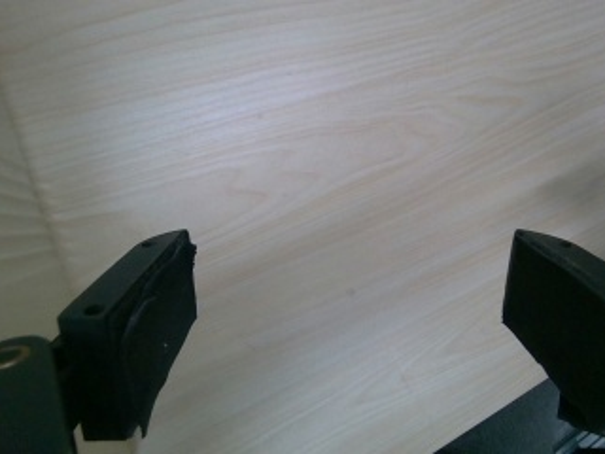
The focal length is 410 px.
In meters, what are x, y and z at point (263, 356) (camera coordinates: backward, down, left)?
(-0.279, 0.088, 0.026)

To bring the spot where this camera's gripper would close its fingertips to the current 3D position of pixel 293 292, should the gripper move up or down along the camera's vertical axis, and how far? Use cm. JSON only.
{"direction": "down", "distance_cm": 3.8}

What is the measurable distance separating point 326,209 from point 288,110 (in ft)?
0.238

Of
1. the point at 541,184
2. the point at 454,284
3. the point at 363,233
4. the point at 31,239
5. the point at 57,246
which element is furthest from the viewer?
the point at 541,184

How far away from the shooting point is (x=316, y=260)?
290 millimetres

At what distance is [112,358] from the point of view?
0.214ft

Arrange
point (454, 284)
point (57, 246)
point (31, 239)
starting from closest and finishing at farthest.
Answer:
point (31, 239) < point (57, 246) < point (454, 284)

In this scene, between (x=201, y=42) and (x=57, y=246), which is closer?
(x=57, y=246)

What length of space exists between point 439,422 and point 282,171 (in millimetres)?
235

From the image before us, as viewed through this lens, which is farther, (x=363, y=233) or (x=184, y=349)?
(x=363, y=233)

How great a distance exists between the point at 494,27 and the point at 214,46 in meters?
0.233

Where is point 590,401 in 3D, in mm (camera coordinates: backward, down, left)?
(-72, 32, -52)

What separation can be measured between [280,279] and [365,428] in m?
0.132

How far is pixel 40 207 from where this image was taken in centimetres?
23.6

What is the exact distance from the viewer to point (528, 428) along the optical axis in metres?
0.363

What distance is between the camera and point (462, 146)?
32.9 cm

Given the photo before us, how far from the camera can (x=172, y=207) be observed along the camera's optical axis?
259 millimetres

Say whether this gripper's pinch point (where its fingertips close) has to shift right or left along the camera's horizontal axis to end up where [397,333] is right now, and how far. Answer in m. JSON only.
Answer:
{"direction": "right", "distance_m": 0.062}

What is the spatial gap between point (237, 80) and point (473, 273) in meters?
0.237

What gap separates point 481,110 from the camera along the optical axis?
33.4 centimetres

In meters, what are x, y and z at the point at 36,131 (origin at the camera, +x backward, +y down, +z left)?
(-0.235, -0.055, 0.152)

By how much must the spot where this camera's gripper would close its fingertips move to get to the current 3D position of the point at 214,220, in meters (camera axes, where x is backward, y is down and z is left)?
(-0.154, -0.012, 0.068)

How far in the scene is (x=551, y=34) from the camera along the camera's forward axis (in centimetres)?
35.7

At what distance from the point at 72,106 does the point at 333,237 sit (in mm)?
183

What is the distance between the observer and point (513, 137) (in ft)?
1.136

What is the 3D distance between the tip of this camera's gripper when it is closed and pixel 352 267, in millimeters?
189
